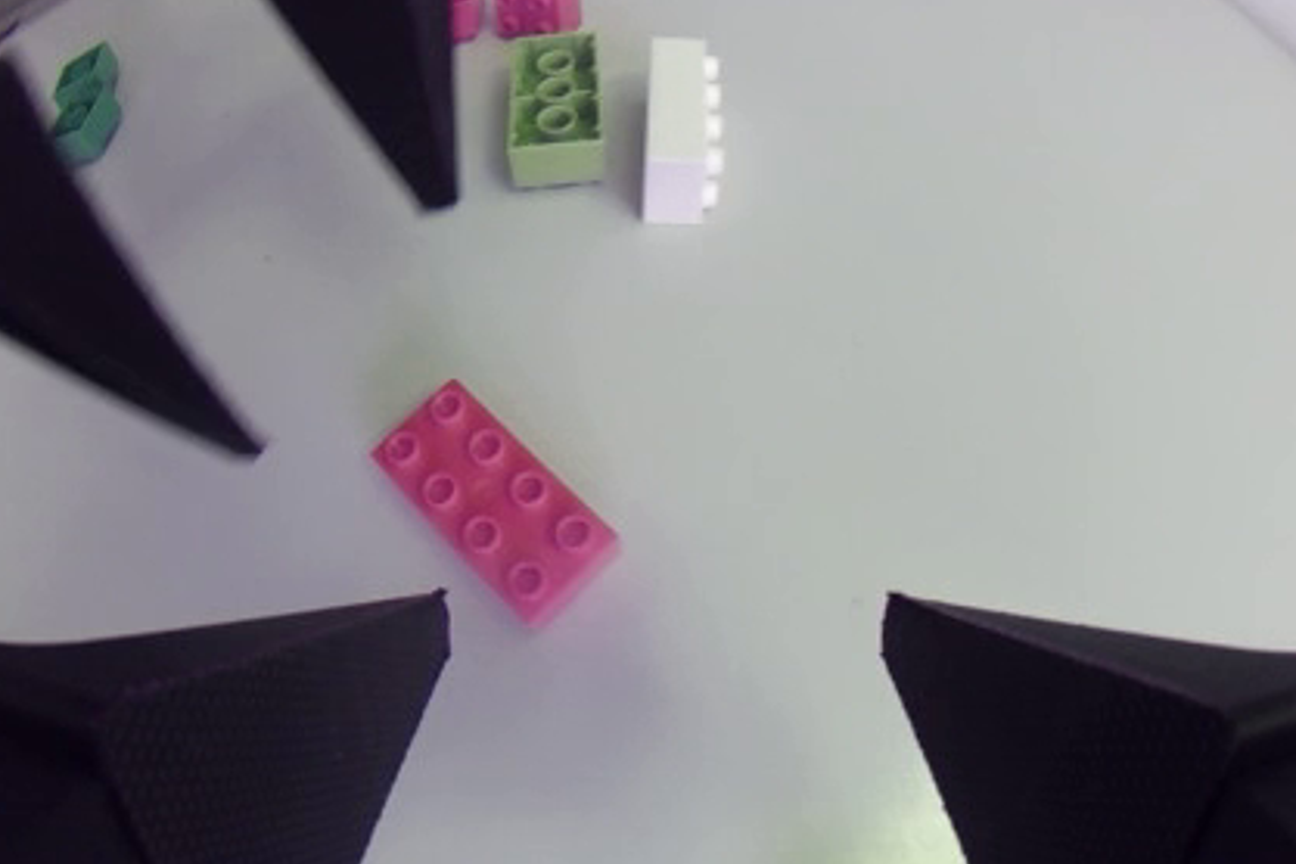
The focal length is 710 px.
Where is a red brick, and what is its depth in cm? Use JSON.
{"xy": [492, 498], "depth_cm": 16.9}
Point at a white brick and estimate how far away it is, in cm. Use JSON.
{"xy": [679, 132], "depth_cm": 20.3}
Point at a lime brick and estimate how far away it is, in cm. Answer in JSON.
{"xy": [551, 101], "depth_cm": 21.9}
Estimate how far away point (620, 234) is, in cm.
22.4
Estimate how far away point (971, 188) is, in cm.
24.2
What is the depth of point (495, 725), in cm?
16.7
